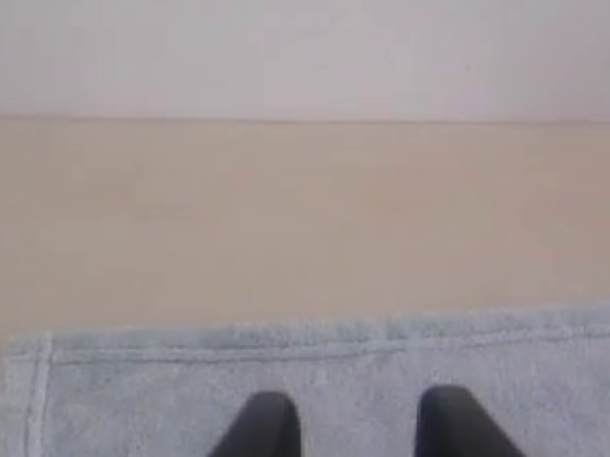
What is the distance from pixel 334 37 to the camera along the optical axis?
0.580 metres

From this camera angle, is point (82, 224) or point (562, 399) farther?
point (82, 224)

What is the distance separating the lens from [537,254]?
52.2cm

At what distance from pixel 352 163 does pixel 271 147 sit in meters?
0.051

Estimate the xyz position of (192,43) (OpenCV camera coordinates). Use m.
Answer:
(-0.065, -0.107, 0.583)

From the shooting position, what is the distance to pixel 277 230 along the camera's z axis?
21.08 inches

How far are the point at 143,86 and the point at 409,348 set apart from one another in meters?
0.244

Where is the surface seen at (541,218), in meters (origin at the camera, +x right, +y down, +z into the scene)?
(0.131, -0.006, 0.545)

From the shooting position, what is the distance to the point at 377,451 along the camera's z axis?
42.0 centimetres

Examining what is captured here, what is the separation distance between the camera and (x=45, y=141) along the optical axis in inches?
23.64

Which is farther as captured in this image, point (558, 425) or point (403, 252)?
point (403, 252)

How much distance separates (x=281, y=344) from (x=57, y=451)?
0.358 feet

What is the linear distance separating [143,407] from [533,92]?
313 mm

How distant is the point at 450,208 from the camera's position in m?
0.552

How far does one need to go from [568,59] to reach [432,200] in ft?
0.409

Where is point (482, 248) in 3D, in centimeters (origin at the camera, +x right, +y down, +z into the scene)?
(9.4, 1.1, 52.5)

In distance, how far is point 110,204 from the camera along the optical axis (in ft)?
1.817

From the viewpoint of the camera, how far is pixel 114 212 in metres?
0.547

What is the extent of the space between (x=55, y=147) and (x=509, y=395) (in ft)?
1.004

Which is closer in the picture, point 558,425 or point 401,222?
point 558,425

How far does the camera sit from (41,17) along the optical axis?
572 millimetres
